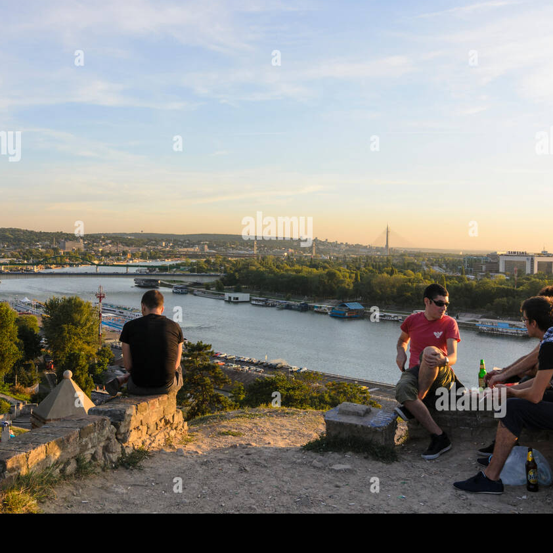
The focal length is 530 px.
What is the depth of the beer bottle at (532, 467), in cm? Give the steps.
Endpoints: (530, 448), (533, 491)
Real size ≈ 30.6 cm
Size in the image = √((533 - 530)² + (491 - 448)²) = 43 px
Distance = focal length × real size / size in the image = 530 × 30.6 / 43 = 377.2 cm
